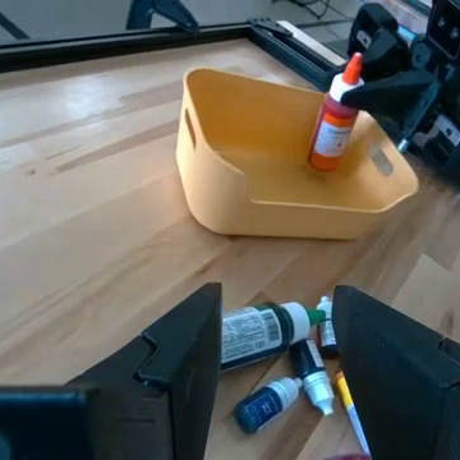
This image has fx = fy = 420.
Distance, please: fingertips to the orange food coloring bottle at column 332, row 122. Measure in mm.
318 millimetres.
